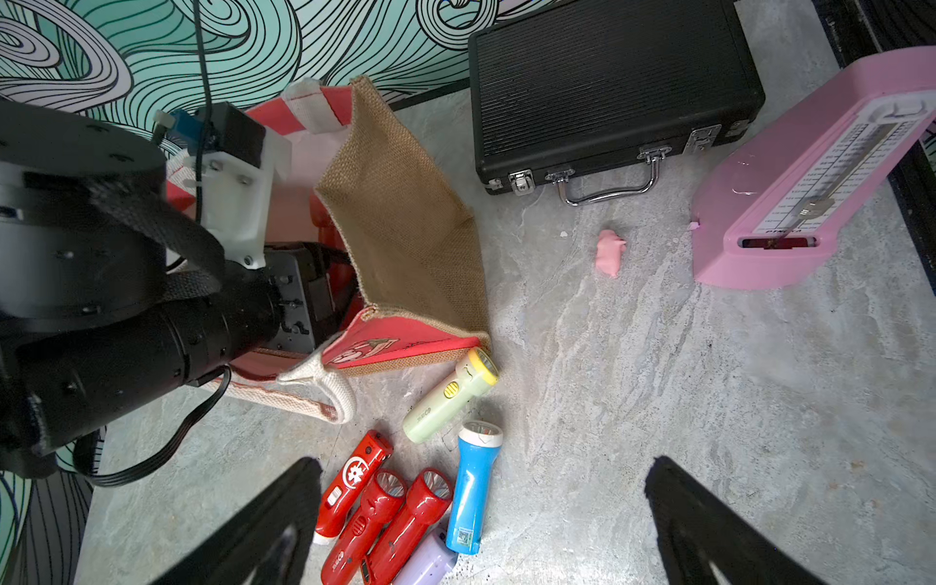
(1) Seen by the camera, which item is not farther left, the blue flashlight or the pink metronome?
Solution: The pink metronome.
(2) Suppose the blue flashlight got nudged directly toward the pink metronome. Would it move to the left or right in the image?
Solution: Right.
